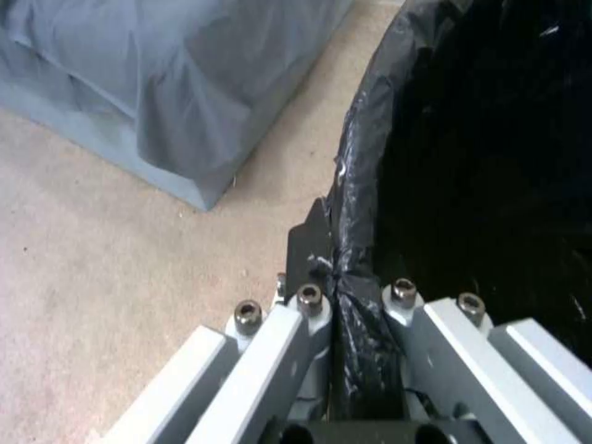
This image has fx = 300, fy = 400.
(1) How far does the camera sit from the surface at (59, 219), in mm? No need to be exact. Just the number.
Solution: 697
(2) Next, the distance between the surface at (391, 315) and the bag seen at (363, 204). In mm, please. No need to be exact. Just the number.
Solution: 34
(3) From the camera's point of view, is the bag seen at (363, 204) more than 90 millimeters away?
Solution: yes
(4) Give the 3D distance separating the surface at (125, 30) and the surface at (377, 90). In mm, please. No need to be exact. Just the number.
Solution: 433
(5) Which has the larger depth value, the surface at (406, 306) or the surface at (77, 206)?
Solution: surface at (77, 206)
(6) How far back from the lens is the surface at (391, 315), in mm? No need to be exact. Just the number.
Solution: 97
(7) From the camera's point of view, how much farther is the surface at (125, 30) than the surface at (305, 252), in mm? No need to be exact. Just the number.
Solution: 302
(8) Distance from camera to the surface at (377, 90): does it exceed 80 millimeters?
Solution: yes
